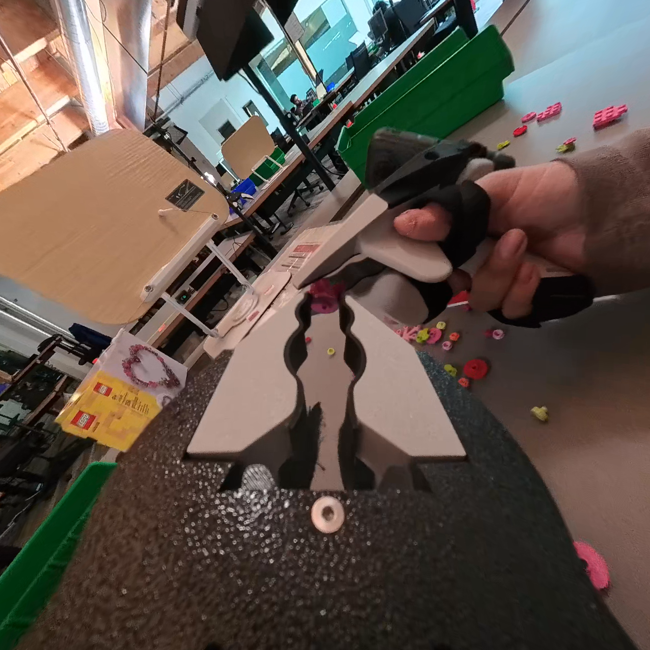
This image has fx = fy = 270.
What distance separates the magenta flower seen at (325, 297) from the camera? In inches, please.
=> About 5.8 inches from the camera.
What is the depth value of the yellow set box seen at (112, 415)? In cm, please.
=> Roughly 36.6 centimeters from the viewpoint.
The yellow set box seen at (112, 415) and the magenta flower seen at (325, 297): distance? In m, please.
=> Straight line: 0.386 meters.
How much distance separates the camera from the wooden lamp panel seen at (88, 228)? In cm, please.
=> I'd say 42.1 centimeters.
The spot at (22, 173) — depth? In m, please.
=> I'd say 4.665 meters.
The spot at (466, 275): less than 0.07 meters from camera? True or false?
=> False.
